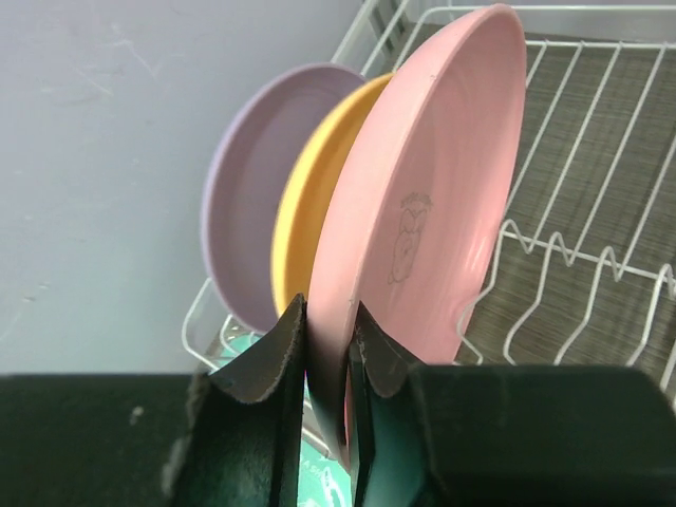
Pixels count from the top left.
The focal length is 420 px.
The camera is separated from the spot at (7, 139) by 0.267 meters.
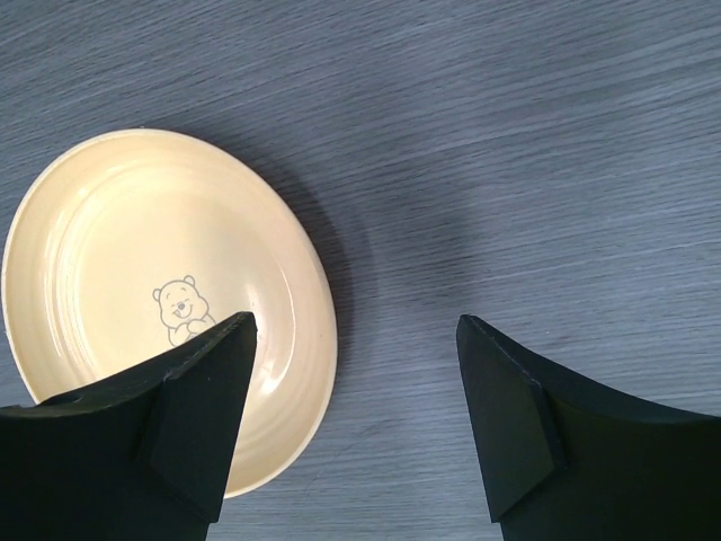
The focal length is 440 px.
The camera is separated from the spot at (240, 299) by 0.236 meters.
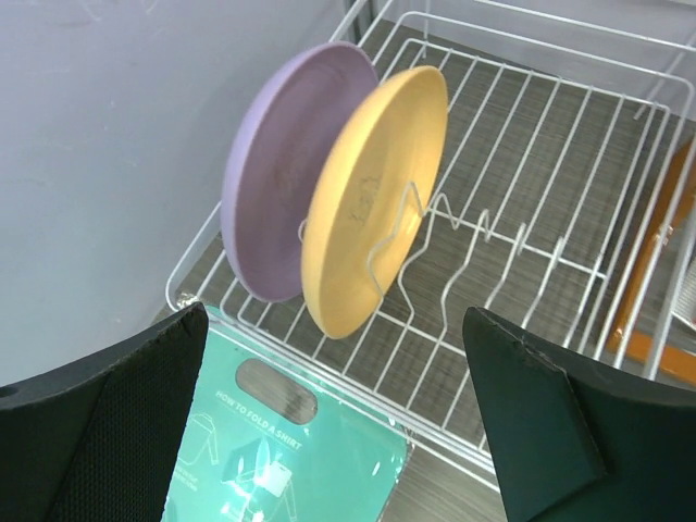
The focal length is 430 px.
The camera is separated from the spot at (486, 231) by 0.392 meters.
